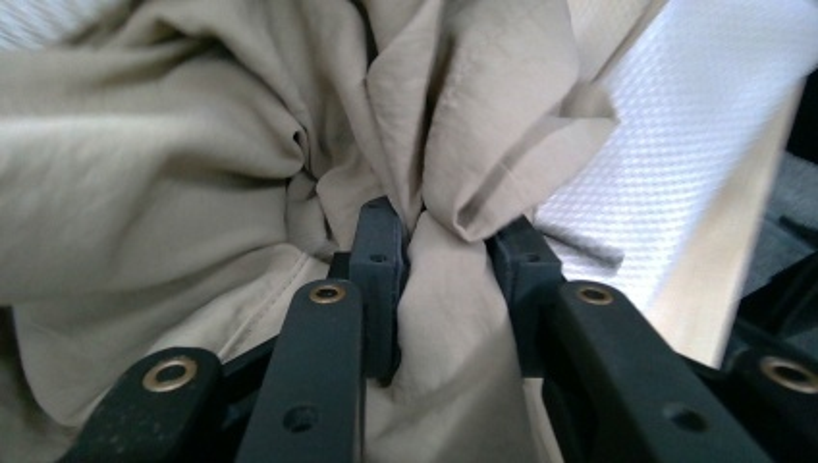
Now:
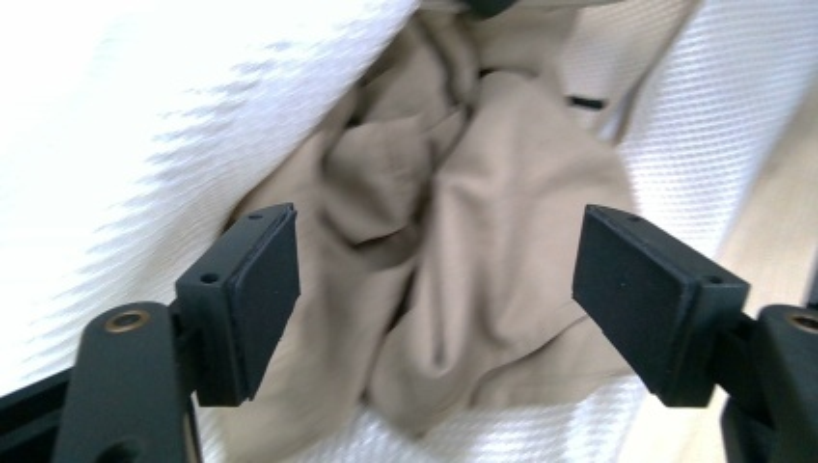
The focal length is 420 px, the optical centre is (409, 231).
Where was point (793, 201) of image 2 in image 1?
[725, 212]
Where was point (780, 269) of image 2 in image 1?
[710, 284]
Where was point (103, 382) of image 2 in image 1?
on the gripper
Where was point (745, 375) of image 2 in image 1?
on the gripper
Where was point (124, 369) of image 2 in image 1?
on the gripper
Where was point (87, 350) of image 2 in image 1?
on the gripper
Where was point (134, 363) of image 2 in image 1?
on the gripper
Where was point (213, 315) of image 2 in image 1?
on the gripper
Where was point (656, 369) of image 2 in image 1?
on the gripper
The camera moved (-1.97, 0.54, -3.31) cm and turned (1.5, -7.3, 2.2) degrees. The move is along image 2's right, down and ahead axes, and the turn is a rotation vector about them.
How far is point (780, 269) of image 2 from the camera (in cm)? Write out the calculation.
Same point in image 1: (710, 284)
Lens distortion: small
Without the rotation = (710, 284) rotated by (-1.5, 7.3, -2.2) degrees = (803, 288)
Parallax in x = 803 - 780 = 23 px
Pixels from centre = 803 - 409 = 394 px
Depth = (focal length * move right - pixels from centre * move ahead) / parallax = (420 * (-1.97) - 394 * (-3.31)) / 23 = (-827.4 - (-1304.14)) / 23 = 476.74 / 23 = 20.7 cm
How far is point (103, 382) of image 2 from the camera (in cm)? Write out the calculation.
Same point in image 1: it moves with the camera, so can't triangulate
Depth ≈ 5.7 cm
